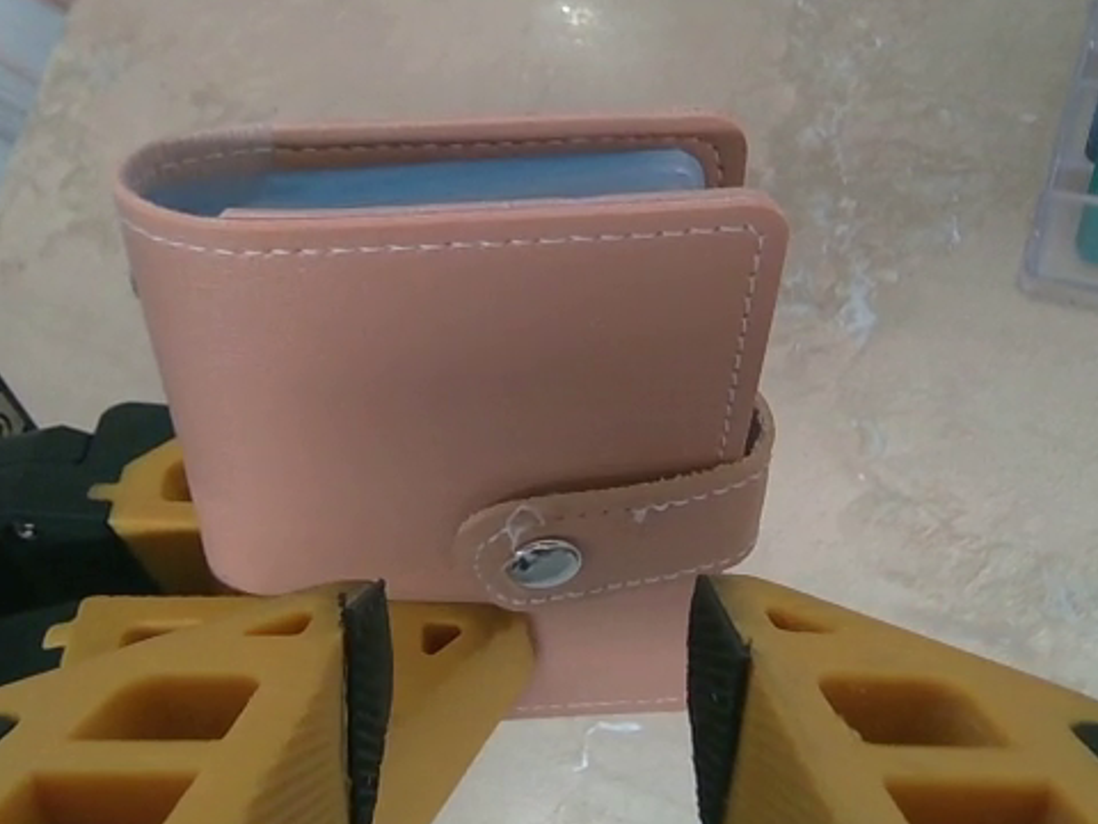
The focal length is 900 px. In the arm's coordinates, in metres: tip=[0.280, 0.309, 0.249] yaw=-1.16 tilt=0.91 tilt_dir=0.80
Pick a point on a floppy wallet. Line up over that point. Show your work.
Floppy wallet: pixel (481, 401)
Where the gripper would land: (671, 620)
Offset right in the image ≈ -0.008 m
Offset up in the image ≈ 0.024 m
Image right, in the arm's axes = (cos(yaw), sin(yaw)) = (cos(-1.16), sin(-1.16)) = (0.399, -0.917)
Image up, in the arm's axes = (-sin(yaw), cos(yaw)) = (0.917, 0.399)
Move = offset right · image right + offset up · image up = -0.008 · (0.399, -0.917) + 0.024 · (0.917, 0.399) = (0.019, 0.017) m
Target = tip + move = (0.280, 0.309) + (0.019, 0.017) = (0.299, 0.326) m
Distance to move = √(0.019² + 0.017²) = 0.025 m
Lined up to begin with (within 0.02 m)? 0.025 ≥ 0.02, so no
